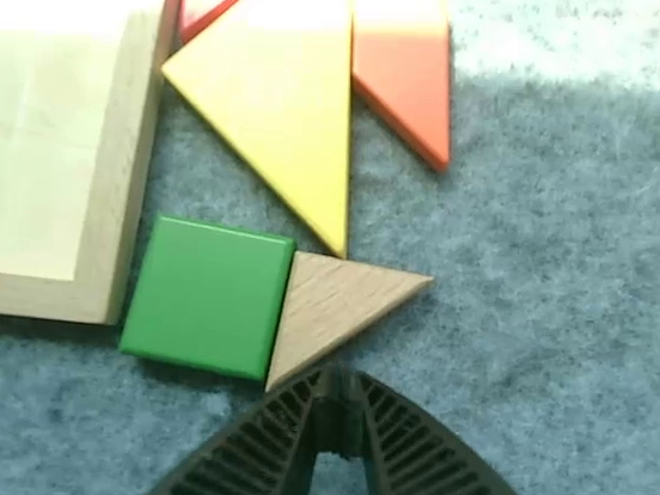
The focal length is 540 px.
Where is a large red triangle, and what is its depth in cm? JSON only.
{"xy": [401, 40], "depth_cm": 14.2}
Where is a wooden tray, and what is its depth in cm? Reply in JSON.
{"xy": [68, 60], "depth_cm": 14.5}
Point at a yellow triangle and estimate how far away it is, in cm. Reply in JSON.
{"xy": [266, 72], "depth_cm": 13.9}
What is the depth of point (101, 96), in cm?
13.6
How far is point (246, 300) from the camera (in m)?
0.13
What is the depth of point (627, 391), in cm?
13.7
